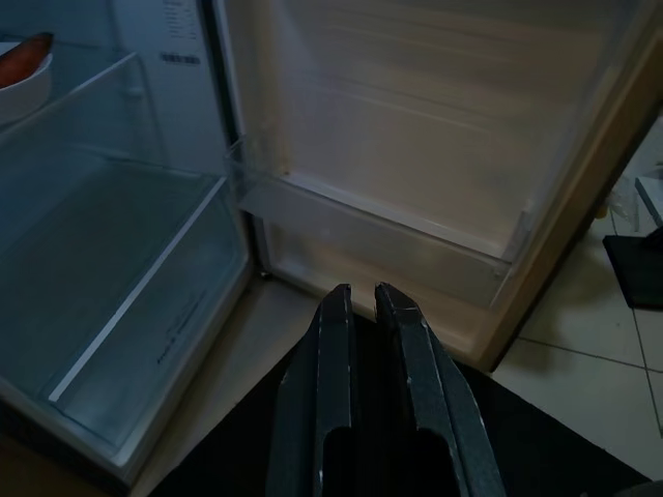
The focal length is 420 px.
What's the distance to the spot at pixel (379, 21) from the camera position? Approx. 43.6 cm
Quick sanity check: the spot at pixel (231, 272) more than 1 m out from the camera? No
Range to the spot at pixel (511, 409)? Approx. 74.6 cm
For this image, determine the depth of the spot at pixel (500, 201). Approx. 50.6 cm
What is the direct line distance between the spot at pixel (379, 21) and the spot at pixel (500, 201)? Approx. 25.2 cm
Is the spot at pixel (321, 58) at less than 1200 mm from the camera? Yes
